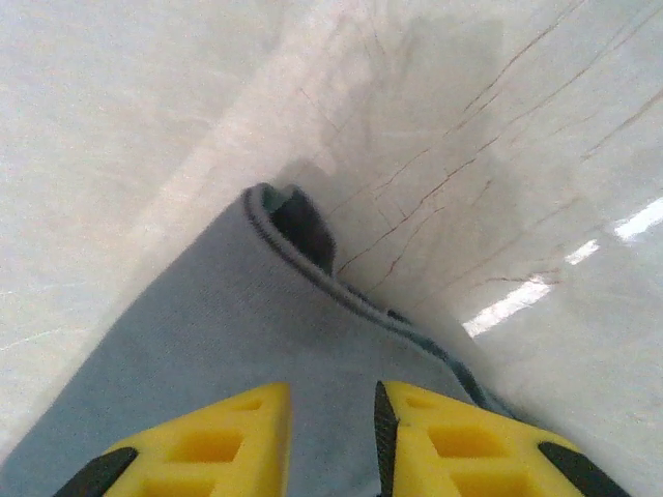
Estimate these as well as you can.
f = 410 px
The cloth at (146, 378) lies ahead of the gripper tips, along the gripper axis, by 3.0 cm.
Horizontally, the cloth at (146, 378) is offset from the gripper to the left.
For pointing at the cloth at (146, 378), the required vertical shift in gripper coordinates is down.
